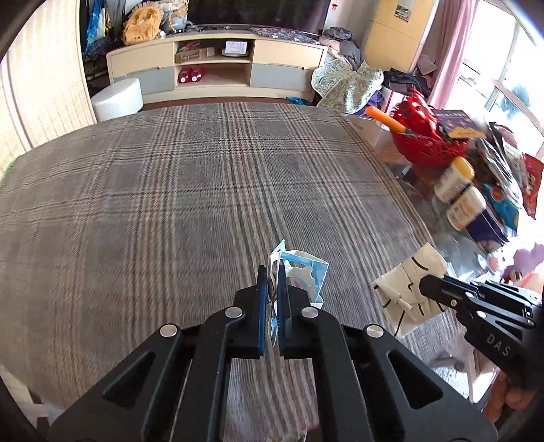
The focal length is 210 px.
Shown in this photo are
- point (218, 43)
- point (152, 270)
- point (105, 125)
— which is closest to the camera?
point (152, 270)

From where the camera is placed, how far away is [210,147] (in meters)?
0.295

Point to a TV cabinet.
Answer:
(218,65)

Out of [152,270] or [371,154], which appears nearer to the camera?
[152,270]

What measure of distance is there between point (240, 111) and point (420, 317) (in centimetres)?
43.1

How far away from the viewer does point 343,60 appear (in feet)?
3.895

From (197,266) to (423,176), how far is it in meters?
0.468

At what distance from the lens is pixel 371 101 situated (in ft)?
3.908

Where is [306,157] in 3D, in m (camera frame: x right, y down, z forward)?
(0.053, -0.095, 0.314)

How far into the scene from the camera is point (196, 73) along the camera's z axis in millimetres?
1136

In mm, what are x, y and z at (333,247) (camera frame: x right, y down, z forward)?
(68, 32, 228)

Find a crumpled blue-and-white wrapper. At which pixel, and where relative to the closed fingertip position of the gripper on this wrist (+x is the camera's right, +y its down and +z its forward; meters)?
[303, 272], offset (0.017, -0.005, -0.016)

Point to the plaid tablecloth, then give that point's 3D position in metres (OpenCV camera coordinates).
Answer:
[204, 190], at (-0.083, -0.034, 0.245)

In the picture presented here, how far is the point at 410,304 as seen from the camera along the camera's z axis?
0.143m

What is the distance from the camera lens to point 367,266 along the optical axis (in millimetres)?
220

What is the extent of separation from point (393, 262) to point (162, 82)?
151.9 cm

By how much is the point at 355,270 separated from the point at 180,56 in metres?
1.483

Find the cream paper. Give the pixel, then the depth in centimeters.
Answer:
(408,289), 14.7 centimeters

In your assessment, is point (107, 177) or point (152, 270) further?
point (107, 177)

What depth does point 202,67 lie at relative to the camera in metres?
1.191

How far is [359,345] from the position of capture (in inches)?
2.39
